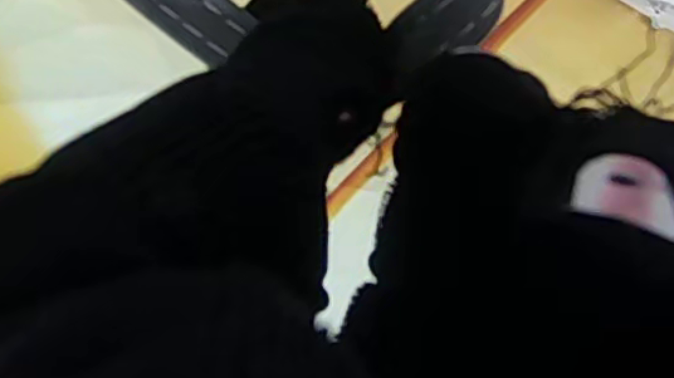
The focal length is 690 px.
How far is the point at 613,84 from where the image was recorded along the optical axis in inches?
19.45

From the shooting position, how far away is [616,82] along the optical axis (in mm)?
494

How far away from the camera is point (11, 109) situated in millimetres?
511

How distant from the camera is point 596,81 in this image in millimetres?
495

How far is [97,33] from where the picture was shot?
509mm
